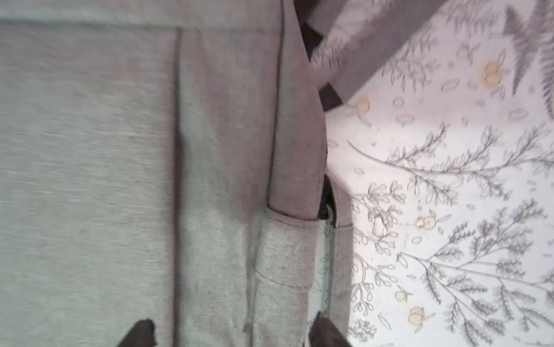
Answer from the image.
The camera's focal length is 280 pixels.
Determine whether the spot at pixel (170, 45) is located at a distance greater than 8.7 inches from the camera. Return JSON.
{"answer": false}
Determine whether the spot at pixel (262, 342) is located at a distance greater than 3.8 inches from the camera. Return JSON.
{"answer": true}
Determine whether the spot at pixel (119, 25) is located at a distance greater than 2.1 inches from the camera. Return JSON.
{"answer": true}
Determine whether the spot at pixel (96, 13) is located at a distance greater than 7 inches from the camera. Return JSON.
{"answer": false}
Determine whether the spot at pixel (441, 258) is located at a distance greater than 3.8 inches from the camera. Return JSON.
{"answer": true}
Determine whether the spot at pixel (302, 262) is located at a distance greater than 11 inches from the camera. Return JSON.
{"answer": false}
